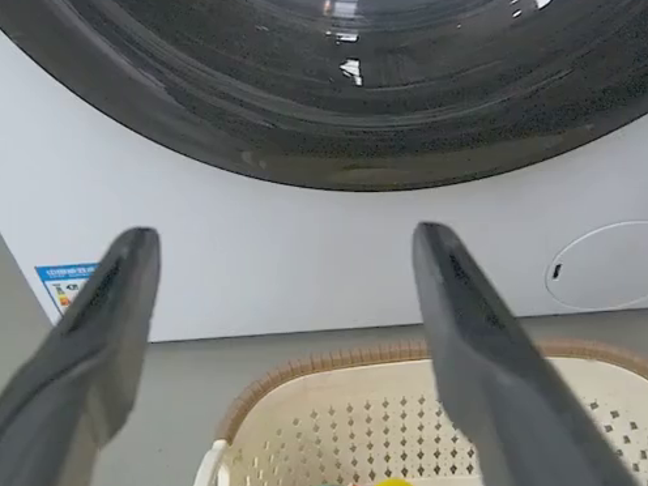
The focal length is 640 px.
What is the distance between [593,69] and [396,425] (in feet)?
0.894

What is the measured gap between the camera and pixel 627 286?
56.3 cm

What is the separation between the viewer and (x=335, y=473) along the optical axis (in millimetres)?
477

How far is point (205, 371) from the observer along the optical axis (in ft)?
1.985

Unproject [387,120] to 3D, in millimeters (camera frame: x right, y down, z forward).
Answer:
(36, -73, 379)

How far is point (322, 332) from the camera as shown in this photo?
0.611 metres

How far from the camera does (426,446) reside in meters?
0.483

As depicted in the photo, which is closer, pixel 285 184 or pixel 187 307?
pixel 285 184

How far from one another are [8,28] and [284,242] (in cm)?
24.9

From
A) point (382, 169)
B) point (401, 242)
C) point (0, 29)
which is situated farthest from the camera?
point (401, 242)

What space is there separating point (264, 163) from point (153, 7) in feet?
0.376

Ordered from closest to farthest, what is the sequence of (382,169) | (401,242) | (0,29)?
1. (0,29)
2. (382,169)
3. (401,242)

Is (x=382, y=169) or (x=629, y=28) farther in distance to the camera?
(x=382, y=169)

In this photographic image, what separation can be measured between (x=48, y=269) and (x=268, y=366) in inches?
8.40

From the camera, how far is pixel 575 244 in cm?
51.9

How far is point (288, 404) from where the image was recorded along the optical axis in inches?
16.67

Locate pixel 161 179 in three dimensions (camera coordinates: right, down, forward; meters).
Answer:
(-0.120, -0.046, 0.455)

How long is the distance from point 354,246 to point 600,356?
19.4cm

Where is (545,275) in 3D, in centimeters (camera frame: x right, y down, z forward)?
(18.4, 2.7, 54.5)

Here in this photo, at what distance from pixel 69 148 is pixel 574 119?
32.9 cm

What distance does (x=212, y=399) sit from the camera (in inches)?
23.02

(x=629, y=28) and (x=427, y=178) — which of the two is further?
(x=427, y=178)

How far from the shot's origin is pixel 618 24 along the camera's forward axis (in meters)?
0.337
